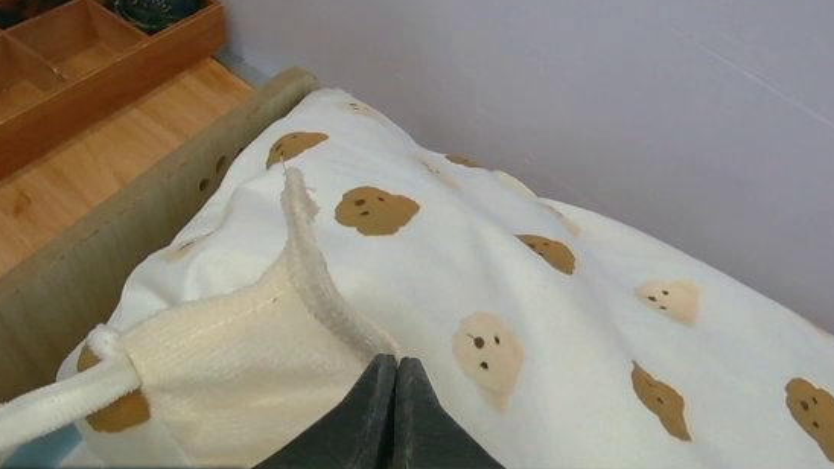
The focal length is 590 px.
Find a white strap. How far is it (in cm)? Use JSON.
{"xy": [37, 413], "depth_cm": 16.6}
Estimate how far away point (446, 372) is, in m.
0.218
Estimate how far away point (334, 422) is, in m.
0.099
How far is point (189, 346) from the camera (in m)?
0.172
